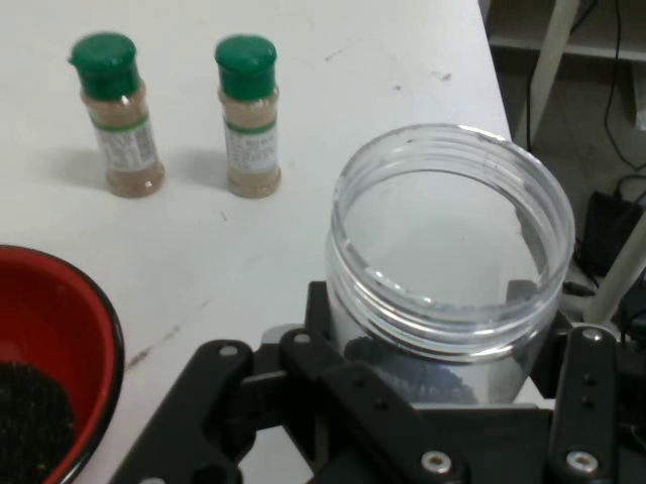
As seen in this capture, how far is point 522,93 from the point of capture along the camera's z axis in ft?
4.71

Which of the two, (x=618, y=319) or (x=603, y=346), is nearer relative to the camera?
(x=603, y=346)

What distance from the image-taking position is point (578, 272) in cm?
108.8

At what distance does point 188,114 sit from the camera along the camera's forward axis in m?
0.47

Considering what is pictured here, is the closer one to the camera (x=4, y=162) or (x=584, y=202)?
(x=4, y=162)

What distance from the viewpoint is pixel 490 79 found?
0.53 m

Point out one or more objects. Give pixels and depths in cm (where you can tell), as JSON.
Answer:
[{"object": "red bowl", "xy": [55, 314], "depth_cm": 30.6}, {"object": "jar", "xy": [444, 303]}]

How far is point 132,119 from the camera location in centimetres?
36.8

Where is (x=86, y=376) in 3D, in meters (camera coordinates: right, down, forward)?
(-0.114, 0.065, 0.295)

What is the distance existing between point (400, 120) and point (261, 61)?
16.4cm

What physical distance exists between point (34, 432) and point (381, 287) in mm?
221

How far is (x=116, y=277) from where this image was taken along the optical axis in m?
0.37

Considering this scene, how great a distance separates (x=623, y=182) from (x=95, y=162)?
1.11 meters

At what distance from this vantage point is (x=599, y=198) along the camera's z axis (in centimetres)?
117.8

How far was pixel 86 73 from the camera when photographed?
1.117 feet

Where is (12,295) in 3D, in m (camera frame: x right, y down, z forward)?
(-0.156, 0.027, 0.309)

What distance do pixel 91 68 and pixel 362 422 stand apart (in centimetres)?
29.8

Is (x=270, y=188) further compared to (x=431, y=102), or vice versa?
(x=431, y=102)
